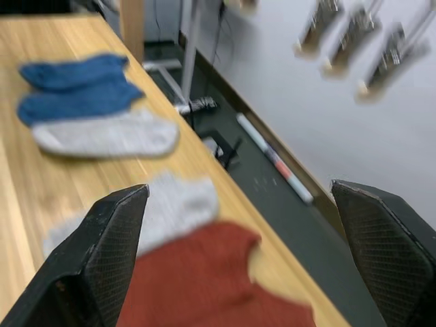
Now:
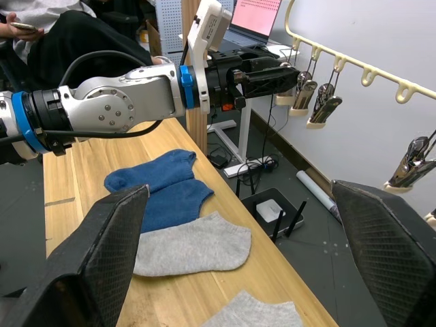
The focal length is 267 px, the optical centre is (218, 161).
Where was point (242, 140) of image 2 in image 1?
[185, 79]
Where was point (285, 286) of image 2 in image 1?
[207, 171]
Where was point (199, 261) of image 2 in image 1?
[124, 147]
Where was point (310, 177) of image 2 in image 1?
[249, 121]
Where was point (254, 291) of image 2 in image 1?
[177, 173]
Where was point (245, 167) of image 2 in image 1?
[187, 108]
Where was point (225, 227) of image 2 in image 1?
[153, 122]
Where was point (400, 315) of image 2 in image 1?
on the gripper
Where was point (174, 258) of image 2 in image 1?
[97, 142]
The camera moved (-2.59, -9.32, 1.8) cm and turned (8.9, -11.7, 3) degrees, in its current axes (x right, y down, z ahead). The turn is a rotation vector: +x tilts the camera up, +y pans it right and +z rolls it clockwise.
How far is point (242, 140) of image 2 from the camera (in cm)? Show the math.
In image 1: (185, 79)
Lens distortion: small
Without the rotation = (185, 79) rotated by (-8.9, 11.7, -3) degrees = (237, 123)
Parallax in y = 123 - 140 = -17 px
Pixels from centre = 123 - 161 = -38 px
Depth = (focal length * move down - pixels from centre * move ahead) / parallax = (267 * (-9.32) - (-38) * 1.8) / (-17) = (-2488.44 - (-68.4)) / (-17) = -2420.04 / (-17) = 142.4 cm
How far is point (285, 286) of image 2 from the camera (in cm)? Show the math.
In image 1: (207, 171)
Lens distortion: small
Without the rotation = (207, 171) rotated by (-8.9, 11.7, -3) degrees = (264, 213)
Parallax in y = 213 - 286 = -73 px
Pixels from centre = 213 - 161 = 52 px
Depth = (focal length * move down - pixels from centre * move ahead) / parallax = (267 * (-9.32) - 52 * 1.8) / (-73) = (-2488.44 - 93.6) / (-73) = -2582.04 / (-73) = 35.4 cm
